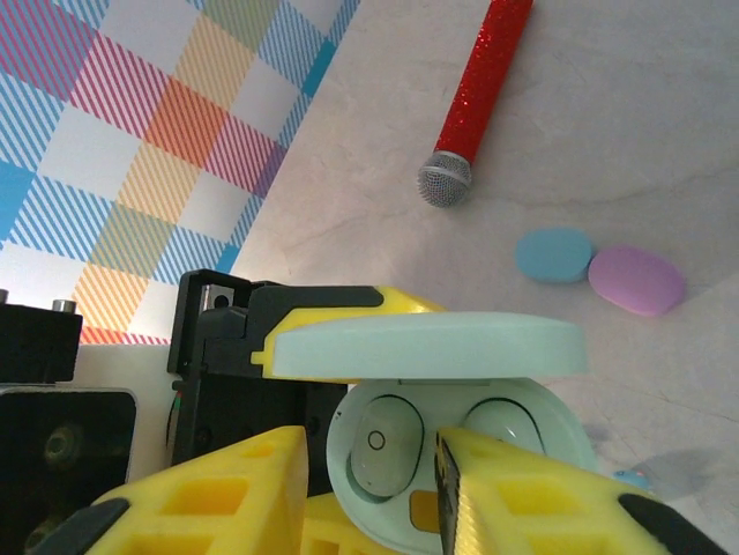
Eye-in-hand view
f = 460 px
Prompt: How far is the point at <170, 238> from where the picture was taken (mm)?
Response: 644 millimeters

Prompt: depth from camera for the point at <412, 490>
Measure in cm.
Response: 9.7 centimeters

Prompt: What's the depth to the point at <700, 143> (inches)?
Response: 12.9 inches

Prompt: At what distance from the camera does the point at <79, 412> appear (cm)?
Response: 10.2 centimeters

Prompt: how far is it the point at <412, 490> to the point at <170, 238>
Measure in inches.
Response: 24.6 inches

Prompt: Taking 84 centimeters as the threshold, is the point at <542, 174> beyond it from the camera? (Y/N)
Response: N

